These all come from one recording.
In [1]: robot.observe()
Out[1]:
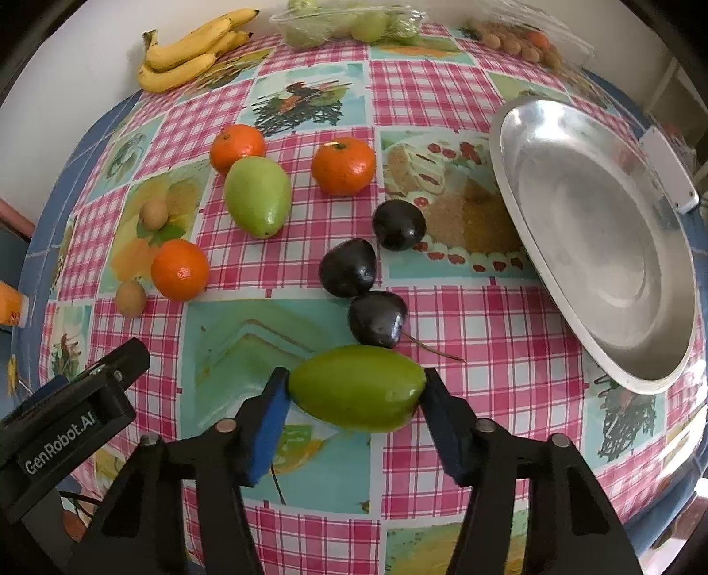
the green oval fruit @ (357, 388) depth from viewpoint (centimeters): 9.5
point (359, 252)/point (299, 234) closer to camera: point (359, 252)
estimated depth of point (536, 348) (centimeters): 11.9
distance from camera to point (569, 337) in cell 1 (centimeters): 11.8
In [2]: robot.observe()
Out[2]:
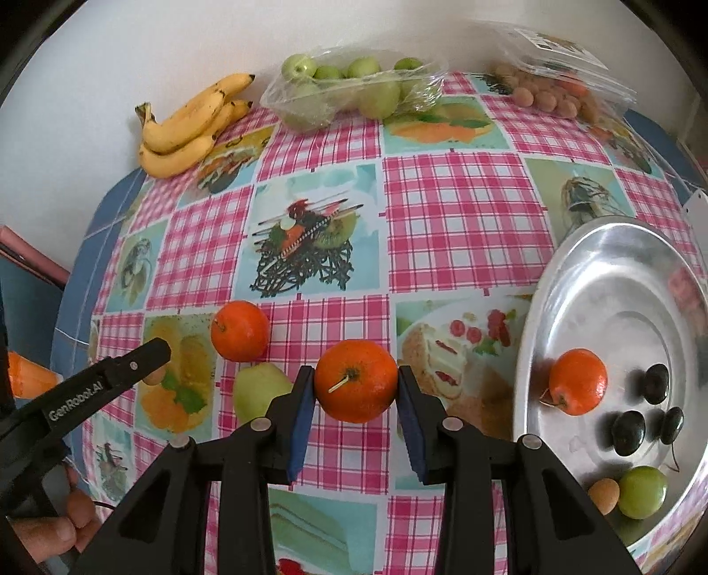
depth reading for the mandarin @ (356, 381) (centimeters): 10.2
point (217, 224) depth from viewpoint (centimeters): 22.8
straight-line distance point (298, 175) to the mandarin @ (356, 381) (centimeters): 19.3
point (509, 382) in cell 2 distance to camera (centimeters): 13.1
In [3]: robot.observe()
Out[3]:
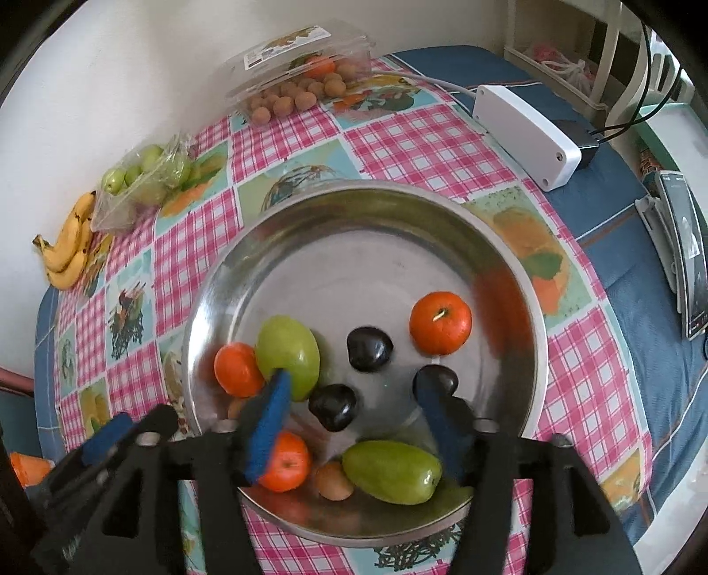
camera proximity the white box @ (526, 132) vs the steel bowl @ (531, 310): steel bowl
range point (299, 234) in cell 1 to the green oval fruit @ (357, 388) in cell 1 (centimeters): 9.4
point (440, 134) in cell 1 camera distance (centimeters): 15.9
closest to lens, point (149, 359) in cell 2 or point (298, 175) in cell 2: point (149, 359) in cell 2
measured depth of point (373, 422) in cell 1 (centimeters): 9.5
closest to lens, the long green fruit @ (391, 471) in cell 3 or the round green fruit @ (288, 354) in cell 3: long green fruit
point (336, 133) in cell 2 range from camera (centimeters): 23.1
